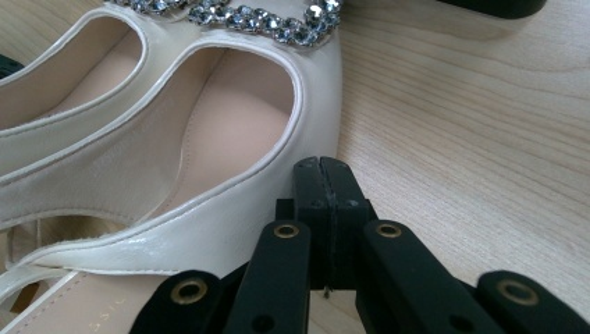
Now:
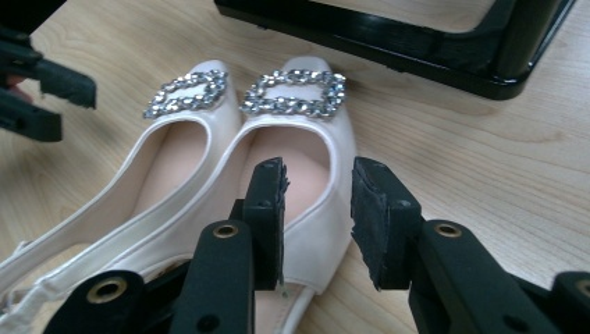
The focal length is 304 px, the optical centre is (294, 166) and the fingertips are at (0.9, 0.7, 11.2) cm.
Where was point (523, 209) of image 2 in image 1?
[544, 159]
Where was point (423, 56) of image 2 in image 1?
out of view
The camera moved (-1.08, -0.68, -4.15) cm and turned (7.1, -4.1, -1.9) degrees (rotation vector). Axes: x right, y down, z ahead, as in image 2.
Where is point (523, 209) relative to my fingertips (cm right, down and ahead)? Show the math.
Match in image 1: (544, 159)
Lens distortion: small
With the camera's turn undone = (544, 159) rotated by (-7.1, 4.1, 1.9) degrees = (584, 207)
Parallax in x = 584 - 523 = 61 px
Pixels from centre = 584 - 294 = 290 px
Depth = (focal length * move right - pixels from centre * move ahead) / parallax = (304 * (-1.08) - 290 * (-4.15)) / 61 = (-328.32 - (-1203.5)) / 61 = 875.18 / 61 = 14.3 cm
Right of the camera = (x - centre x) * depth / focal length = (523 - 294) * 14.3 / 304 = 10.8 cm
Down from the camera = (y - centre y) * depth / focal length = (209 - 166) * 14.3 / 304 = 2.0 cm
From the fingertips = (right, down, depth) - fingertips = (10.8, 2.0, 14.3) - (0.9, 0.7, 11.2) = (9.9, 1.3, 3.1) cm
Between the fingers? no
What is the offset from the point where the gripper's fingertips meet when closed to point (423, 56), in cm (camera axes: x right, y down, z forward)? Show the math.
Match in image 1: out of view, so can't triangulate
Estimated depth ~ 18.7 cm
Right of the camera = (x - centre x) * depth / focal length = (423 - 294) * 18.7 / 304 = 7.9 cm
Down from the camera = (y - centre y) * depth / focal length = (56 - 166) * 18.7 / 304 = -6.8 cm
From the fingertips = (right, down, depth) - fingertips = (7.9, -6.8, 18.7) - (0.9, 0.7, 11.2) = (7.0, -7.5, 7.5) cm
Between the fingers? no
